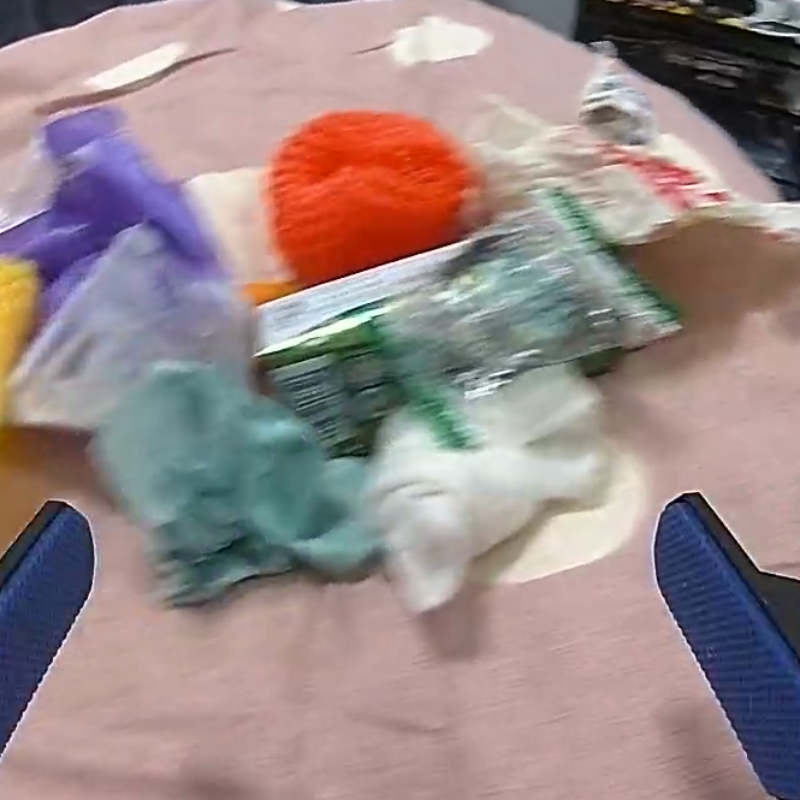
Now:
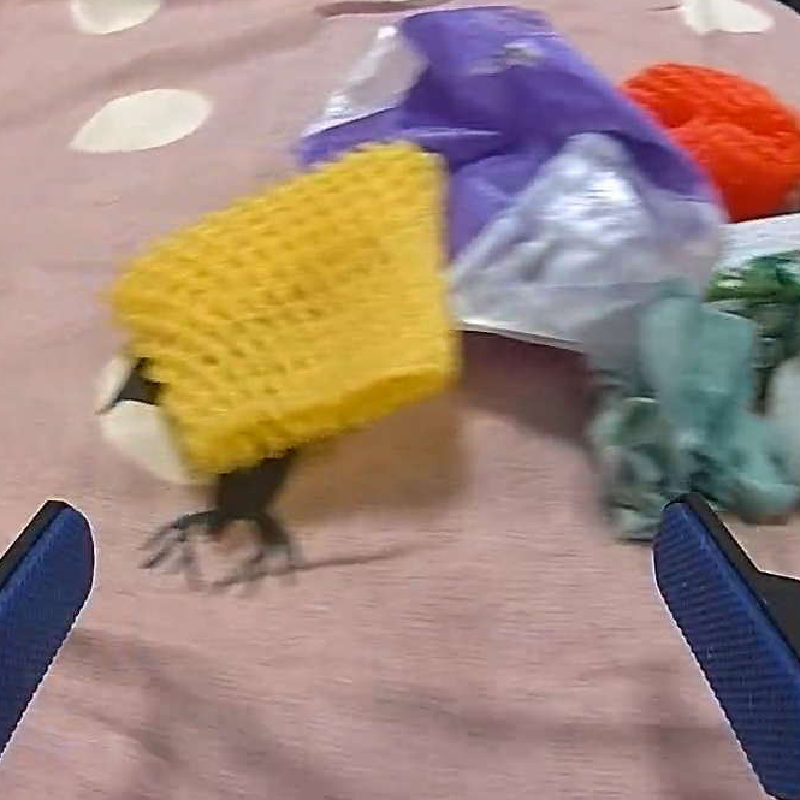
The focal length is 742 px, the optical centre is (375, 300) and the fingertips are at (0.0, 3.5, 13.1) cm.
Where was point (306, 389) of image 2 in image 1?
out of view
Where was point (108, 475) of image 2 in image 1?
out of view
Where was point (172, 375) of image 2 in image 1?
out of view
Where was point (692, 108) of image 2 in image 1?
[341, 158]
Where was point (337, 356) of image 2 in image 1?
out of view
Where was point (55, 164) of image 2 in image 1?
out of view
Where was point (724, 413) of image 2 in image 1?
[236, 483]
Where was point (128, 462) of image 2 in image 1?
out of view
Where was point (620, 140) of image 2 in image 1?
[157, 229]
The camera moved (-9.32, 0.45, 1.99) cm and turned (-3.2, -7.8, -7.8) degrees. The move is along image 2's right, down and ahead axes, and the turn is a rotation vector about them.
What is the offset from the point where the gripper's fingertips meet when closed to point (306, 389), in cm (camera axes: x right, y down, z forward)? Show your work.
Match in image 1: out of view, so can't triangulate
Depth by eye ≈ 15.7 cm
Right of the camera = (x − centre x) × depth ÷ focal length = (306 − 375) × 15.7 ÷ 742 = -1.5 cm
Down from the camera = (y − centre y) × depth ÷ focal length = (389 − 300) × 15.7 ÷ 742 = 1.9 cm
Offset = (right, down, depth) − fingertips = (-1.5, 1.9, 15.7) − (0.0, 3.5, 13.1) = (-1.5, -1.6, 2.6) cm
If I closed now, would that point be between the fingertips? no
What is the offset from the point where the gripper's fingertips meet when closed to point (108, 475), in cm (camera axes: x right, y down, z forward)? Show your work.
Match in image 1: out of view, so can't triangulate
Depth by eye ≈ 17.6 cm
Right of the camera ≈ -6.8 cm
Down from the camera ≈ 4.5 cm
Offset = (right, down, depth) − fingertips = (-6.8, 4.5, 17.6) − (0.0, 3.5, 13.1) = (-6.8, 1.0, 4.5) cm
If I closed now, would that point be between the fingertips? no
